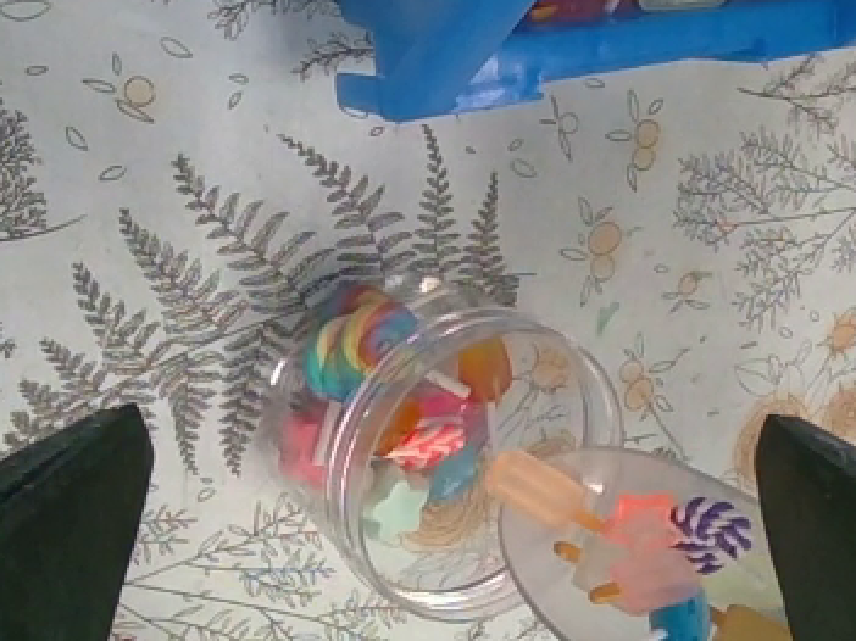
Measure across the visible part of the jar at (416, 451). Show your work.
Actual size ≈ 8.7 cm
Edge pixels: (346, 560), (509, 308)
Size in pixels = √((509 − 346)² + (560 − 308)²) = 300 px
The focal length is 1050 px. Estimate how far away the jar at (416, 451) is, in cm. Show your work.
Depth = focal length × actual size / size in pixels = 1050 × 8.7 / 300 = 30.4 cm
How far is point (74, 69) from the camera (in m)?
0.252
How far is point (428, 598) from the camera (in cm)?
34.2
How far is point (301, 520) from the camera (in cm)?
31.8
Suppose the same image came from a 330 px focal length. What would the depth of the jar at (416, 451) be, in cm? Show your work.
Depth = focal length × actual size / size in pixels = 330 × 8.7 / 300 = 9.6 cm
